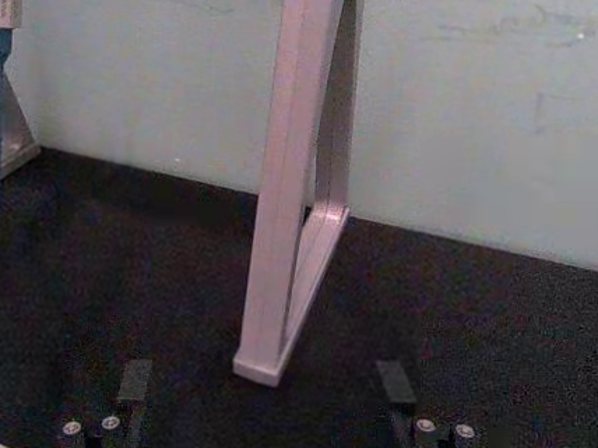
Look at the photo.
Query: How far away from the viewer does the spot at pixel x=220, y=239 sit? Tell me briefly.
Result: Estimated at 39.2 cm.
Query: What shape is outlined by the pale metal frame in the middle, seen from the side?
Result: A triangle
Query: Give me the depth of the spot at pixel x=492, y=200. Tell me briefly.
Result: It's roughly 39.7 cm from the lens.
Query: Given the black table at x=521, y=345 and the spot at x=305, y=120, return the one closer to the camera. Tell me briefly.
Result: Closer: the spot at x=305, y=120
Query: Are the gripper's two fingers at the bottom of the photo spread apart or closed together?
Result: Spread apart
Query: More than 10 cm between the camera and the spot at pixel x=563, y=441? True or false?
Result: True
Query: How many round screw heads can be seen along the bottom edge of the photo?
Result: Four
